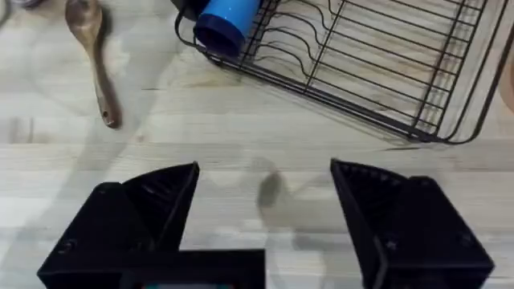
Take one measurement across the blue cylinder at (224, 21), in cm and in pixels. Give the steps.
True size ≈ 7.2 cm
Edge pixels: (200, 13), (249, 31)
Size in pixels = √((249 - 200)² + (31 - 13)²) = 52 px
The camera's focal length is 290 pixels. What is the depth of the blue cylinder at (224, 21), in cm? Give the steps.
Depth = focal length × true size / size in pixels = 290 × 7.2 / 52 = 40.2 cm
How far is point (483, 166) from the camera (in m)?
0.416
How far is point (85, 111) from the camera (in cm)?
50.2
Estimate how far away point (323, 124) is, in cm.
45.1
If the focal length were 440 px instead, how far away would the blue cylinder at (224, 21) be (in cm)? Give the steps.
Depth = focal length × true size / size in pixels = 440 × 7.2 / 52 = 60.9 cm
